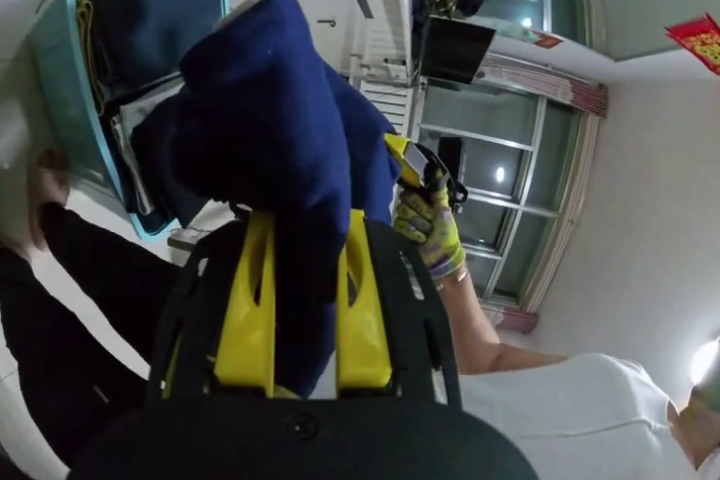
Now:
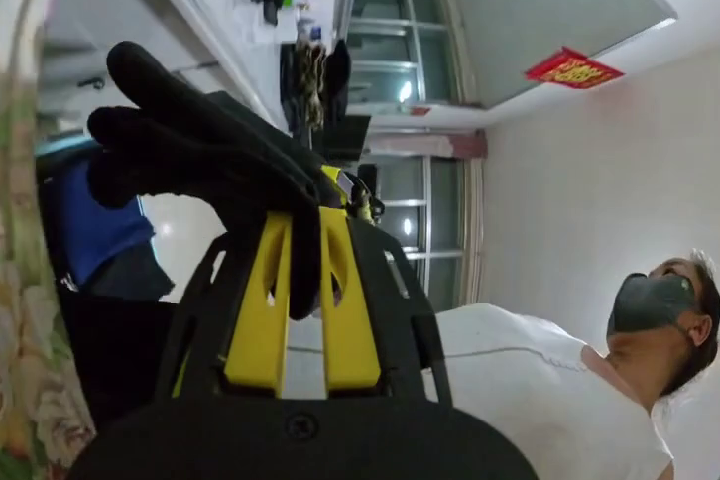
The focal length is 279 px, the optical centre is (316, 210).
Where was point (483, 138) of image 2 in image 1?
[605, 95]
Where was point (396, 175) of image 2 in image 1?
[504, 111]
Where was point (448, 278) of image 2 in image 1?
[534, 239]
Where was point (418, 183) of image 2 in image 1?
[527, 126]
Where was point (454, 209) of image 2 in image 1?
[559, 164]
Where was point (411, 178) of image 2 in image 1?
[520, 118]
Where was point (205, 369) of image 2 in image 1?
on the gripper
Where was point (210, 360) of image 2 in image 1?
on the gripper
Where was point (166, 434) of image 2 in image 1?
on the gripper
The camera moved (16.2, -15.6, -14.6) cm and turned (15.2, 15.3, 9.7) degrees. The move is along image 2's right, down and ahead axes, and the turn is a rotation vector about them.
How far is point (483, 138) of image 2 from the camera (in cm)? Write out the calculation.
Match in image 1: (605, 95)
Lens distortion: too large to triangulate
Estimated depth ≈ 278.4 cm
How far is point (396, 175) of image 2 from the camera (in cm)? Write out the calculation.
Match in image 1: (504, 111)
Lens distortion: too large to triangulate
Estimated depth ≈ 316.5 cm
